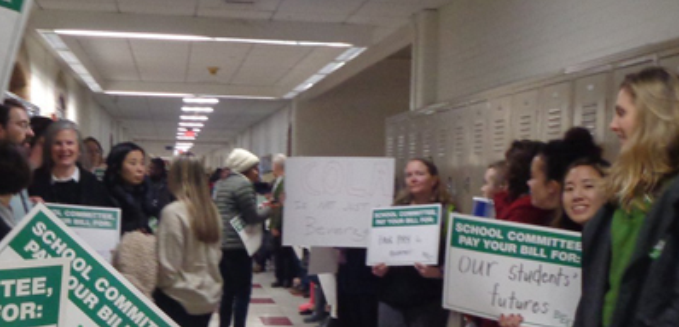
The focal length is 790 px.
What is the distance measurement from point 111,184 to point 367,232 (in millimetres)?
1488

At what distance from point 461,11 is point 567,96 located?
368 centimetres

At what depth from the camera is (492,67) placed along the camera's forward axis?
6456 millimetres

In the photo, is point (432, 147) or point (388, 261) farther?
point (432, 147)

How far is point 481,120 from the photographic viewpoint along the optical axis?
4.78m

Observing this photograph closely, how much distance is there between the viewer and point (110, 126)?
73.3 ft

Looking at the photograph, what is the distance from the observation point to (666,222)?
205cm

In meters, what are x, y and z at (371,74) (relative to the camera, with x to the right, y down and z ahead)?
(0.52, -1.46, 13.24)

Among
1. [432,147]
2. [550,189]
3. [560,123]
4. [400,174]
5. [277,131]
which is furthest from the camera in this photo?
[277,131]

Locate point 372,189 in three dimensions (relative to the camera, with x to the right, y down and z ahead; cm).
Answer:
(20, 16, 469)

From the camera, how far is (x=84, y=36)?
379 inches

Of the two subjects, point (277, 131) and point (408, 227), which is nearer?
point (408, 227)

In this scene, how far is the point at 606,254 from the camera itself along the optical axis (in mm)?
2216

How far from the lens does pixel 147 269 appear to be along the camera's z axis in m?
3.69

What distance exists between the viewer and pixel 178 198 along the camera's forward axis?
3857 millimetres

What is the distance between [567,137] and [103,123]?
18109mm

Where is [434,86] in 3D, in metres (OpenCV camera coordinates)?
(0.92, -0.75, 7.85)

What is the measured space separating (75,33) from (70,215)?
595cm

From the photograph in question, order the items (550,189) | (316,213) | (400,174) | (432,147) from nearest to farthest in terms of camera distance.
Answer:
1. (550,189)
2. (316,213)
3. (432,147)
4. (400,174)

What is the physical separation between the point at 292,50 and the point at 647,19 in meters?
6.63

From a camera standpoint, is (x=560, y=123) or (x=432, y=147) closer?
(x=560, y=123)

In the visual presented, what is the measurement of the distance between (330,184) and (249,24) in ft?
15.2

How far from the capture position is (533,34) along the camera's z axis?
18.8 feet
